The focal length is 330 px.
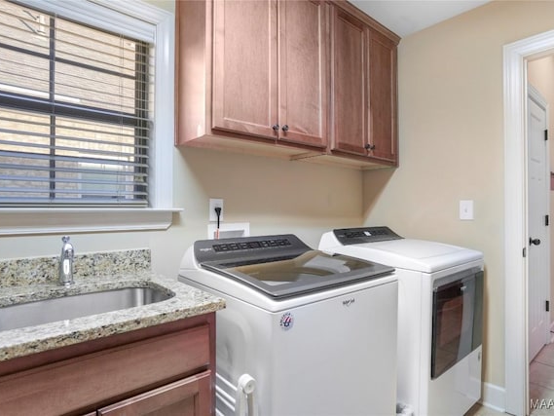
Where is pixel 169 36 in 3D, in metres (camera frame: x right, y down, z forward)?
(-0.51, -0.82, 1.60)

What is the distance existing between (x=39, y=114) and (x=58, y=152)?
6.2 inches

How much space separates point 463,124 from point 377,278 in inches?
53.3

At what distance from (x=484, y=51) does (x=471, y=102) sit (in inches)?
12.2

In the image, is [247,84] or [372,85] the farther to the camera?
[372,85]

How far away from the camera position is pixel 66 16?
1.37m

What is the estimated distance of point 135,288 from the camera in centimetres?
133

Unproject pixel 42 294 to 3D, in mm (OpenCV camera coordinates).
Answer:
(-793, 293, 1139)

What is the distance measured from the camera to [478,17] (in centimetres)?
205

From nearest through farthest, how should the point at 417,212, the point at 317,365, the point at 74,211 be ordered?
1. the point at 317,365
2. the point at 74,211
3. the point at 417,212

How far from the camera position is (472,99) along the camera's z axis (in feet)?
6.80

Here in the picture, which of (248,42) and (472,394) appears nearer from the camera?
(248,42)

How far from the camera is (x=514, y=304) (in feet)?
6.24

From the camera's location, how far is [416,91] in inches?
91.9

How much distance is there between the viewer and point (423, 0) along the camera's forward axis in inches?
78.1

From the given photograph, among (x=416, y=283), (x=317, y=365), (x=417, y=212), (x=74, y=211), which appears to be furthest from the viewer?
(x=417, y=212)

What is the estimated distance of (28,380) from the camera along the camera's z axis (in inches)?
29.7

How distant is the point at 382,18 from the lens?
7.12ft

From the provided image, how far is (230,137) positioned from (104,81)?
0.62 m

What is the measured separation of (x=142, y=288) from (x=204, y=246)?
30 cm

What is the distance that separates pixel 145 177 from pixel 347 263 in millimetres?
1034

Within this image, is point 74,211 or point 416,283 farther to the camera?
point 416,283

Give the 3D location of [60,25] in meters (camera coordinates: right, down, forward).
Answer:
(-0.89, -0.75, 1.39)
